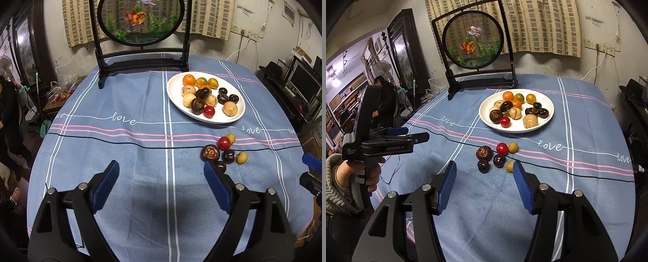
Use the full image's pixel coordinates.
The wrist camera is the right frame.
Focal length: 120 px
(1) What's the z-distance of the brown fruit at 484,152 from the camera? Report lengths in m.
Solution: Maybe 0.300 meters.
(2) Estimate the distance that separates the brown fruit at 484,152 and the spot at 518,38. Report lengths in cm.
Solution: Looks like 100.5 centimeters.
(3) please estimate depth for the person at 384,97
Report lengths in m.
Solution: About 1.322 meters.
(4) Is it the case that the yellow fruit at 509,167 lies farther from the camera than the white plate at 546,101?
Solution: no
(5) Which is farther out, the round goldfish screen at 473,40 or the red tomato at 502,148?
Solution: The round goldfish screen is more distant.
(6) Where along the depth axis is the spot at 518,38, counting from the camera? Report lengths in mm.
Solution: Close to 792 millimeters.
